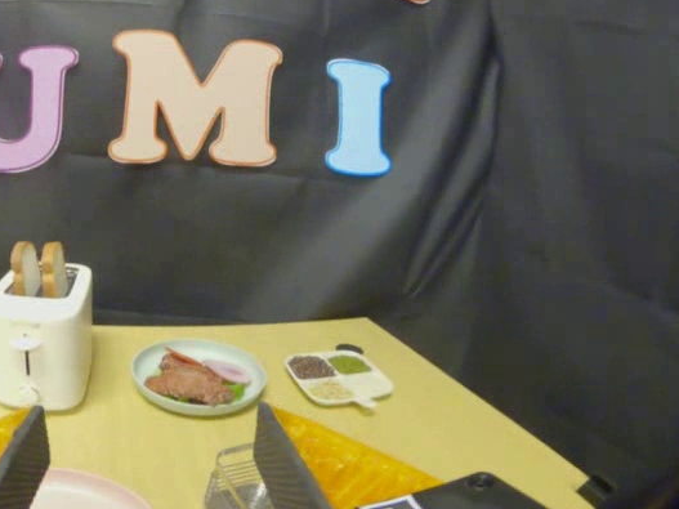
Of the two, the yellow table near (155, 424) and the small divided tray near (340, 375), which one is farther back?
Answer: The small divided tray is the farther one.
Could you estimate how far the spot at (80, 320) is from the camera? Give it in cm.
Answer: That's 40.0 cm.
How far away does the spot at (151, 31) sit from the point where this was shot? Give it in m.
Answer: Close to 0.656 m.
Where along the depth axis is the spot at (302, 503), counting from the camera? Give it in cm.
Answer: About 9.3 cm.
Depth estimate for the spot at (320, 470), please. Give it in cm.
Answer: It's 10.5 cm away.
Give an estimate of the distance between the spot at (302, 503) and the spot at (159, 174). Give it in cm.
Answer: I'd say 77.8 cm.
